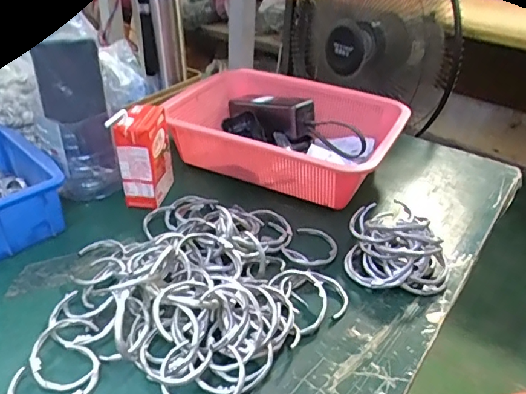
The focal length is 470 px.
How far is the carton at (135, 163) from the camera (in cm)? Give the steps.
Edge pixels: (130, 107), (157, 207)
Actual size ≈ 12.4 cm
Apparent size = sqrt((157 - 130)^2 + (207 - 107)^2) = 104 px
Depth = focal length * actual size / apparent size = 470 * 12.4 / 104 = 56.0 cm
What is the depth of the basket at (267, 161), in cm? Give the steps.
Edge pixels: (163, 103), (383, 158)
Actual size ≈ 31.0 cm
Apparent size = sqrt((383 - 163)^2 + (158 - 103)^2) = 227 px
Depth = focal length * actual size / apparent size = 470 * 31.0 / 227 = 64.2 cm
